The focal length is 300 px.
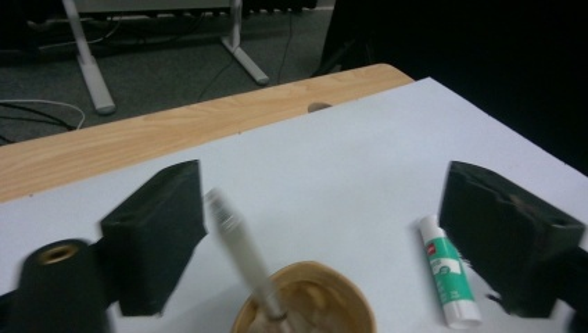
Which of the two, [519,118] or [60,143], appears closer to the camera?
[60,143]

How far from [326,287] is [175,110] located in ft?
1.027

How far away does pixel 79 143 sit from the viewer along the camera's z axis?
0.326 m

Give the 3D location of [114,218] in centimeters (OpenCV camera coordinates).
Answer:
(-3.7, 1.1, 6.2)

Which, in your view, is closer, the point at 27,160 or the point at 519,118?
the point at 27,160

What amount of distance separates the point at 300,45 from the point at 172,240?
2.100m

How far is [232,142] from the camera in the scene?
0.343 metres

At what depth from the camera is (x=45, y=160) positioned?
0.993ft

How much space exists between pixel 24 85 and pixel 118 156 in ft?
4.572

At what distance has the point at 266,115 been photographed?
422mm

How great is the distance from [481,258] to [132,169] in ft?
0.974

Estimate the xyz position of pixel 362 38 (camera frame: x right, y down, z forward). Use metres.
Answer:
(0.322, -0.604, 1.408)

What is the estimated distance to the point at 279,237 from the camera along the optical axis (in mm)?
269

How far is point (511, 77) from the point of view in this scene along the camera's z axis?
38.16 inches

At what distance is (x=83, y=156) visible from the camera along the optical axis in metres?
0.315

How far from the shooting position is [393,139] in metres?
0.405

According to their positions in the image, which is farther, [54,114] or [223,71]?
[223,71]

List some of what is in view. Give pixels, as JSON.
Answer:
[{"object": "grey pen", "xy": [243, 251]}]
